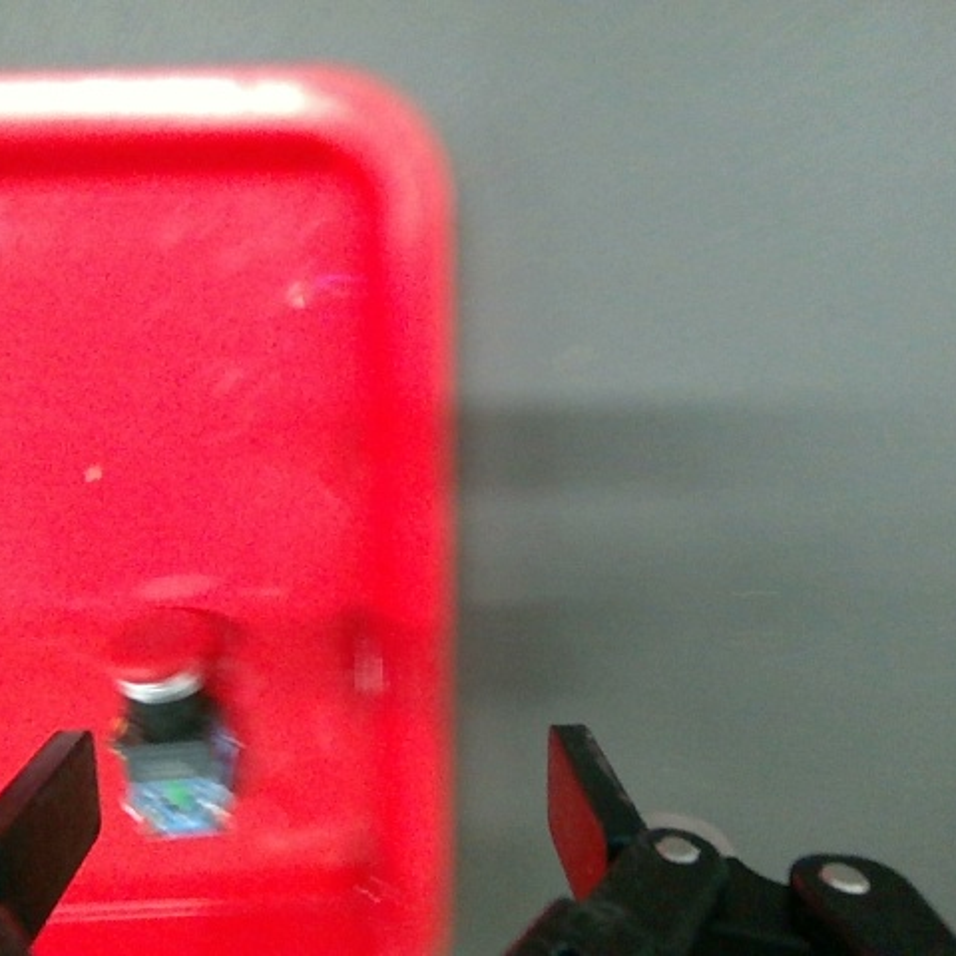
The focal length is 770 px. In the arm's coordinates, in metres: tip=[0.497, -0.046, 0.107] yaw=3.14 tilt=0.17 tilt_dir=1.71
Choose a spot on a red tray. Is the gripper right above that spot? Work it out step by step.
Red tray: at (92, 343)
Where the gripper would land: (337, 579)
Error right in the picture: about -0.076 m
Error up in the picture: about 0.085 m
Picture right, in the arm's axes = (cos(yaw), sin(yaw)) = (cos(3.14), sin(3.14)) = (-1.000, 0.002)
Picture up, in the arm's axes = (-sin(yaw), cos(yaw)) = (-0.002, -1.000)
Move = error right * picture right + error up * picture up = -0.076 * (-1.000, 0.002) + 0.085 * (-0.002, -1.000) = (0.076, -0.085) m
Target = tip + move = (0.497, -0.046) + (0.076, -0.085) = (0.573, -0.131) m
Distance to move = sqrt(0.076^2 + (-0.085)^2) = 0.114 m
Lined up (within 0.02 m)? 0.114 >= 0.02, so no
